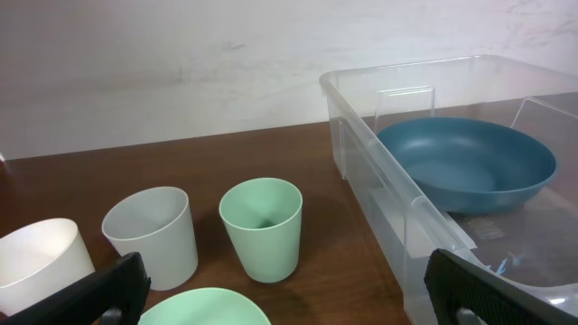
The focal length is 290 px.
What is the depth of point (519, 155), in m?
0.358
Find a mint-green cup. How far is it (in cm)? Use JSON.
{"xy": [262, 203], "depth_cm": 31.5}
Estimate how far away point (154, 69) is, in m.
0.555
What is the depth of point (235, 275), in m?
0.304
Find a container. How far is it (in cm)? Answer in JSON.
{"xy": [518, 243], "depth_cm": 30.2}
